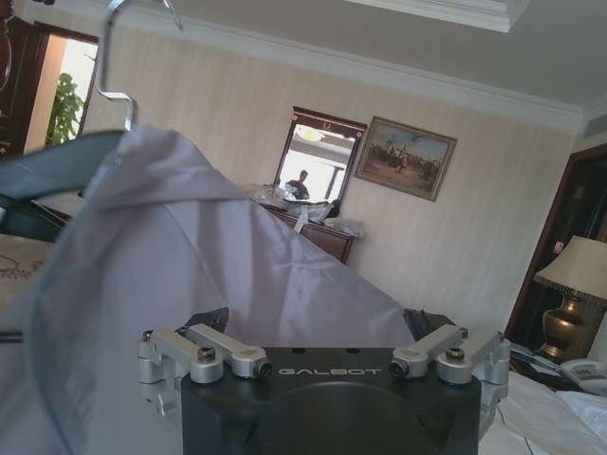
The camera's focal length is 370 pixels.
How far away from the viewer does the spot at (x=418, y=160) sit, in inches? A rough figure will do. Approx. 139 inches.
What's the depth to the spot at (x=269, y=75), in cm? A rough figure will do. Approx. 381 centimeters.
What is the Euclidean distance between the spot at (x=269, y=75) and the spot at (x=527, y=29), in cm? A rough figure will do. Approx. 231 centimeters.
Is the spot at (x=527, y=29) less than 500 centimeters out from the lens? Yes.
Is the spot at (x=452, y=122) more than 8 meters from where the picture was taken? No.
